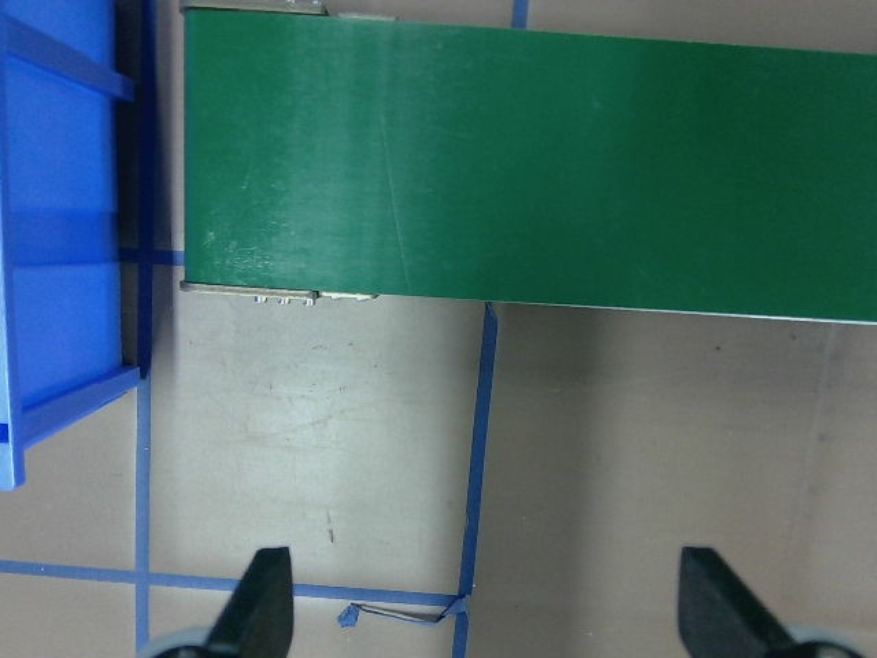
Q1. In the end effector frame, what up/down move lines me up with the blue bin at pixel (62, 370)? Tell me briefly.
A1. The blue bin at pixel (62, 370) is 11 mm up.

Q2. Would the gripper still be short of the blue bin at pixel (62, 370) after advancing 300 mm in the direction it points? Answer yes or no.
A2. no

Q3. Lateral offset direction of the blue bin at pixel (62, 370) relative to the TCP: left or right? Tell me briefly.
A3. I'd say left.

